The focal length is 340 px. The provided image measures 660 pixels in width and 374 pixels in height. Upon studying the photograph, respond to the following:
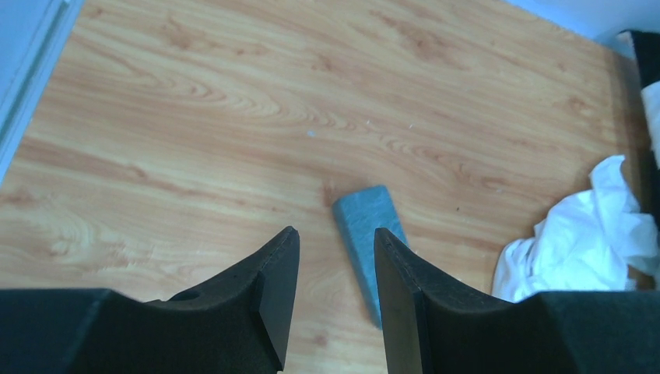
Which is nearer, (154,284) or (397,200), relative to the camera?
(154,284)

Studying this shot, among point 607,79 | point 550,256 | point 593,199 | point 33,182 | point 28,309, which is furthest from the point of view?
point 607,79

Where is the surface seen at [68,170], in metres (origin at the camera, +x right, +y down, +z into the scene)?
(-0.277, -0.021, 0.343)

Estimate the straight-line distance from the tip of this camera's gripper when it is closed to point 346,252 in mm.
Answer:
268

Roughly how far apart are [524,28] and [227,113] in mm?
538

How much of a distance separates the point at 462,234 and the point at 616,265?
25.0cm

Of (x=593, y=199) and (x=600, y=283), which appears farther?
(x=593, y=199)

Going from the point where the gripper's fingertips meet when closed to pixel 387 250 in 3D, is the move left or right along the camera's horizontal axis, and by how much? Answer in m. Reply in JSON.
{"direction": "right", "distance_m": 0.018}

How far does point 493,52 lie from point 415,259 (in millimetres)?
568

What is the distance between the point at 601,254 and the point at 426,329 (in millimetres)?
561

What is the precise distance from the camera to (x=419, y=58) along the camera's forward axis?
0.506m

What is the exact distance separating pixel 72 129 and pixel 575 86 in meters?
0.761

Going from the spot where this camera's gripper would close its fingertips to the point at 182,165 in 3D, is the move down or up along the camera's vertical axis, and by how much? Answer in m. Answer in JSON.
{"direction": "up", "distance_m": 0.046}

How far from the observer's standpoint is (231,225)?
379mm

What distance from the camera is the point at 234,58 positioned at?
42.1cm

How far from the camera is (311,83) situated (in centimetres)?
44.4

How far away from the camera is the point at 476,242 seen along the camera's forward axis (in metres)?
0.467

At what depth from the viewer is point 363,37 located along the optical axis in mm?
485

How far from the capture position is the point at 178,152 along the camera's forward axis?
0.378 meters

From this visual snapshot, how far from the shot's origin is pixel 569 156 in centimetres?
55.5

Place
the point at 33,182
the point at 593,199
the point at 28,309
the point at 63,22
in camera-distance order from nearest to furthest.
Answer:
the point at 28,309 → the point at 33,182 → the point at 63,22 → the point at 593,199

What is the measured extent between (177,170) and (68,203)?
0.107 m

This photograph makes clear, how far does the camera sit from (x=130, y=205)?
13.91 inches

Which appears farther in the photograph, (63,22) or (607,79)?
(607,79)

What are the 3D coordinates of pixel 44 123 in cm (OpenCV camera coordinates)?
(-30.3, -7.0, 34.5)

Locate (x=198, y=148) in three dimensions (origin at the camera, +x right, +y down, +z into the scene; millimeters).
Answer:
(-159, -48, 385)

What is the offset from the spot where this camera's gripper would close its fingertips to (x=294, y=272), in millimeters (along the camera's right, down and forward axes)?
(-16, 14, -15)
